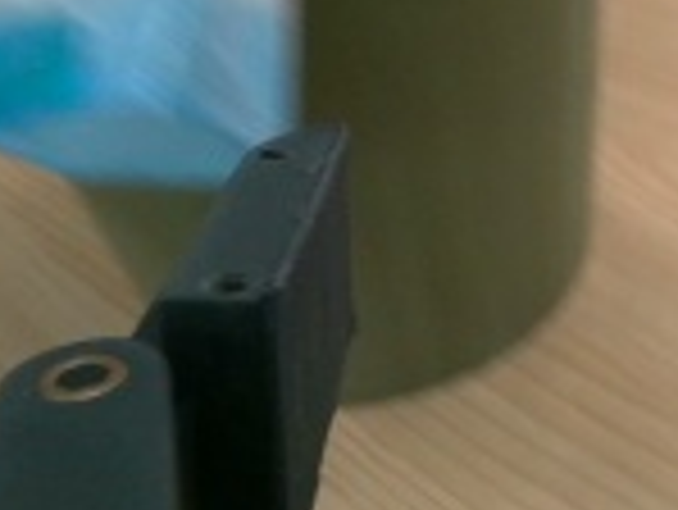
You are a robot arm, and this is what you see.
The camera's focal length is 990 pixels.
Figure out whether the bin @ x=443, y=56 or the spot at pixel x=552, y=307 is nearer the camera.

bin @ x=443, y=56

Between the bin @ x=443, y=56 and the spot at pixel x=93, y=257, what's the distance in metres? Number only.

0.209

Give me the range from the camera to the spot at pixel x=298, y=498. I need it in metres. Number only.

0.083

I'd like the distance from the camera to the spot at pixel x=516, y=229. I need it in metres. Number only.

0.288

So how far away from us is the spot at pixel x=452, y=448 in this picture in metres? Number only.

0.294

Distance from the spot at pixel x=452, y=448 to the spot at pixel x=298, y=498 in metres? Number only.

0.217

